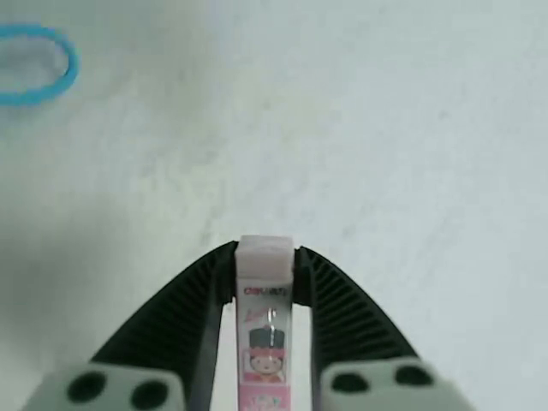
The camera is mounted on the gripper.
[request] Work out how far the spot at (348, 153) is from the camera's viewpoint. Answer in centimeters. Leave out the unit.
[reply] 23.2
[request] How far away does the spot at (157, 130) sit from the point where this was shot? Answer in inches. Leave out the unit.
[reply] 8.8
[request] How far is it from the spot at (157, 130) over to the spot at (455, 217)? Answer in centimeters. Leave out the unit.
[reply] 19.1
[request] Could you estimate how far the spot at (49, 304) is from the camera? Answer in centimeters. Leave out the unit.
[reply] 24.6
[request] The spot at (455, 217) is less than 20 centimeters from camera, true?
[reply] no
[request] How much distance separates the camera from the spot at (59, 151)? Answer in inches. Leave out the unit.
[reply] 8.8
